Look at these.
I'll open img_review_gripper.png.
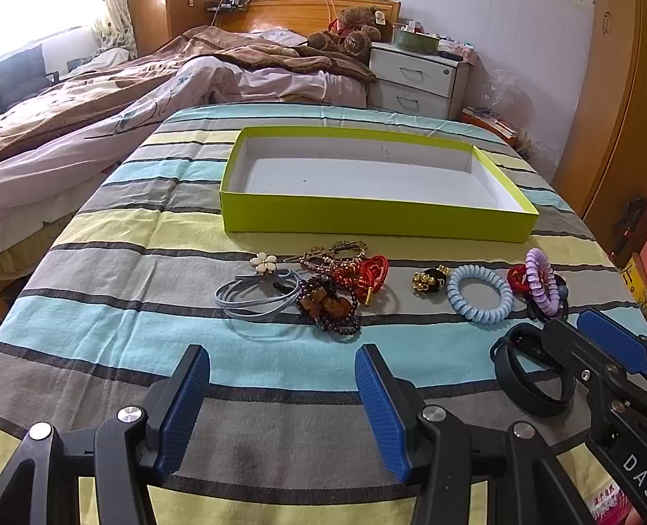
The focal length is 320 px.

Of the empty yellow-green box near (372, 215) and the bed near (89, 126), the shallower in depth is the empty yellow-green box.
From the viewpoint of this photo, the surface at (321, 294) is 17.8 cm away.
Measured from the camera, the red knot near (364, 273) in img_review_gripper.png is 19.7 cm away.
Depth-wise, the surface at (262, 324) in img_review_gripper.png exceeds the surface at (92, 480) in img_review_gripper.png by 8.5 cm.
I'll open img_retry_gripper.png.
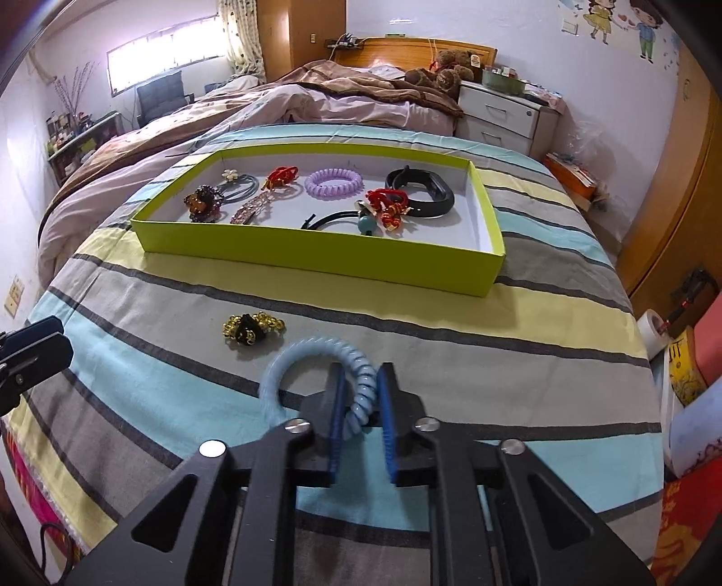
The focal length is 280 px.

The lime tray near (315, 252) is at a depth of 15.7 cm.
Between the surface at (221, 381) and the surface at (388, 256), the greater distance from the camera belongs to the surface at (388, 256).
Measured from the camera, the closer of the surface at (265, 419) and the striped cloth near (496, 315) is the surface at (265, 419).
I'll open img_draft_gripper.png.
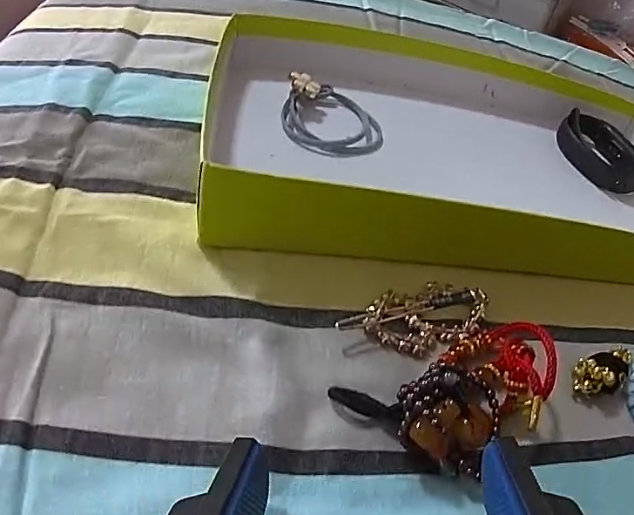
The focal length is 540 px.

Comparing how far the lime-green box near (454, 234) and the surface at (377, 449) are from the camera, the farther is the lime-green box near (454, 234).
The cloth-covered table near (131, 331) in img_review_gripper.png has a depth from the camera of 16.4 cm.
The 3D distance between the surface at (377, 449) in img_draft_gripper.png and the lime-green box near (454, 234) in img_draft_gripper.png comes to 8.4 cm.
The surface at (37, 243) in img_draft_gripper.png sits 17.3 cm from the camera.
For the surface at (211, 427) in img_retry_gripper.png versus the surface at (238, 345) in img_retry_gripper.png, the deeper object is the surface at (238, 345) in img_retry_gripper.png.
